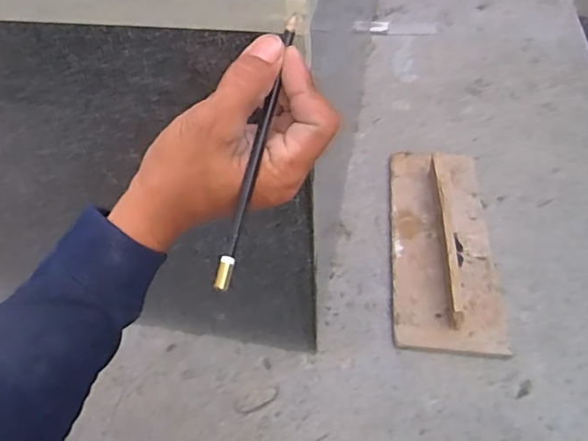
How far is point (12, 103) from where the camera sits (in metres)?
0.43

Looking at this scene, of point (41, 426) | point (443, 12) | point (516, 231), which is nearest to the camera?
point (41, 426)

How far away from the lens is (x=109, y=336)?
0.34 metres

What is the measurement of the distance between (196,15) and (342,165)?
1.781ft

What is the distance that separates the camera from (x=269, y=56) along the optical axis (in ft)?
1.01

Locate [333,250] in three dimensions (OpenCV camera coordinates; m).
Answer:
(0.053, 0.041, 0.749)

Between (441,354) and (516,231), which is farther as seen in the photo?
(516,231)

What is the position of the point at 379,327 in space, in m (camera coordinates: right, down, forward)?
(0.104, 0.130, 0.674)

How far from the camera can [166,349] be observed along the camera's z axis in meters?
0.66

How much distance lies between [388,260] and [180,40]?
1.522 feet

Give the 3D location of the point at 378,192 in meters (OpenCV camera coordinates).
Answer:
(0.125, -0.043, 0.815)

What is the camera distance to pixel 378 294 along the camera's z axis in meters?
0.70

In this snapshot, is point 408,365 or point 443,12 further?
point 443,12

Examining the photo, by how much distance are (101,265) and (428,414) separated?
0.43 m

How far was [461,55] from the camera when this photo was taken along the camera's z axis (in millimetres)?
1050

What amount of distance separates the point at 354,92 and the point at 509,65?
0.992ft

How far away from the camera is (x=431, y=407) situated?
0.61m

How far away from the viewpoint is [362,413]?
60.6 cm

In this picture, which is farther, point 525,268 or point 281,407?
point 525,268

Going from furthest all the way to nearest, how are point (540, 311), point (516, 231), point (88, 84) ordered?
1. point (516, 231)
2. point (540, 311)
3. point (88, 84)

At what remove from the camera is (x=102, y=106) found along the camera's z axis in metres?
0.41

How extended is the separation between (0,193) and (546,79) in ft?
2.99

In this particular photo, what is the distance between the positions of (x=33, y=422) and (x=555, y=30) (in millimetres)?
1161
